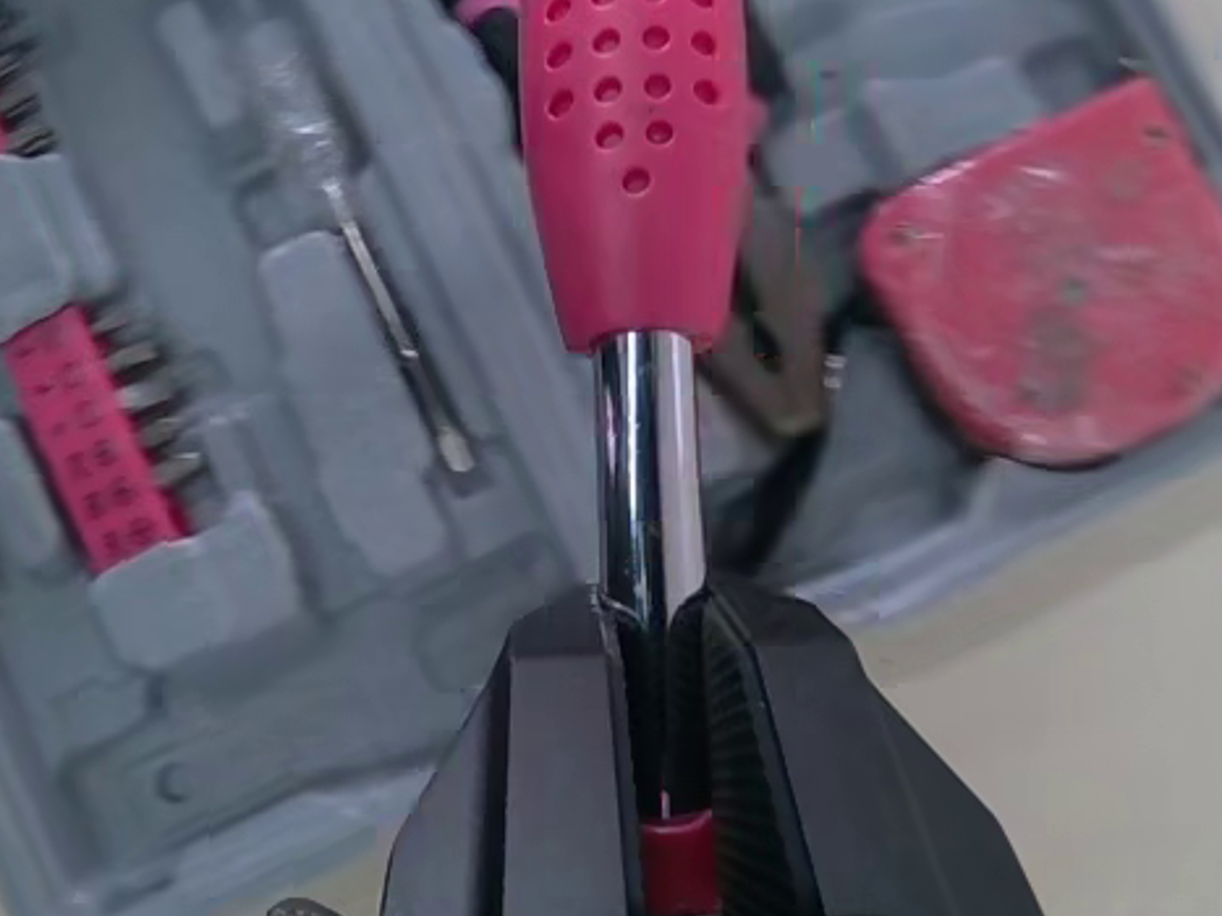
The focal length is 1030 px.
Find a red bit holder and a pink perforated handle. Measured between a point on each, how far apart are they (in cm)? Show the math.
Red bit holder: pixel (100, 467), depth ≈ 18.3 cm
Pink perforated handle: pixel (634, 56), depth ≈ 9.3 cm
Difference in the image plane ≈ 9.4 cm
Depth difference = 18.3 − 9.3 = 9.0 cm
Distance = √(difference in the image plane² + depth difference²) = √(9.4² + 9.0²) = 13.0 cm
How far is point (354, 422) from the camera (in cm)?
18.4
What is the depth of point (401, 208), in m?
0.186
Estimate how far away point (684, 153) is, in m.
0.094
